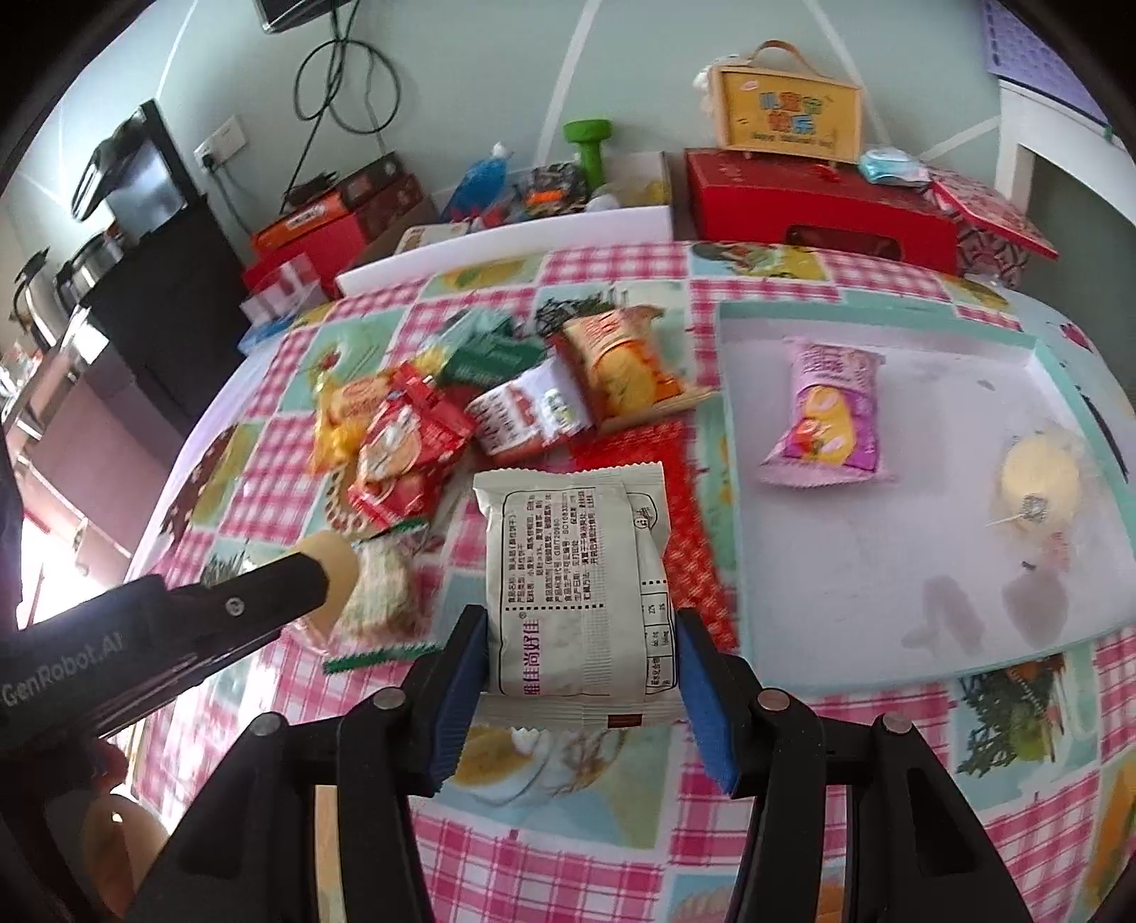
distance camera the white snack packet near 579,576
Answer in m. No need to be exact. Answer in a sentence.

Along the camera's viewing axis, the white snack packet near 579,576 is 0.12 m out.

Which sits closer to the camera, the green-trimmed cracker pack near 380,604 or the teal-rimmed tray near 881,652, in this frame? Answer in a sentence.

Measured from the camera, the closer of the green-trimmed cracker pack near 380,604 and the teal-rimmed tray near 881,652 is the teal-rimmed tray.

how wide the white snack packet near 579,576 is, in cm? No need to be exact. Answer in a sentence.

A gripper closing on the white snack packet near 579,576 needs an opening of about 5 cm.

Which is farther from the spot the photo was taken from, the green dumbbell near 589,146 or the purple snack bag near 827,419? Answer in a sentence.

In this photo, of the green dumbbell near 589,146 and the purple snack bag near 827,419, the more distant one is the green dumbbell.

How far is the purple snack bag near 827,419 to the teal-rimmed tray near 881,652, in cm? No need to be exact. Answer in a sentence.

The teal-rimmed tray near 881,652 lies at a distance from the purple snack bag near 827,419 of about 11 cm.

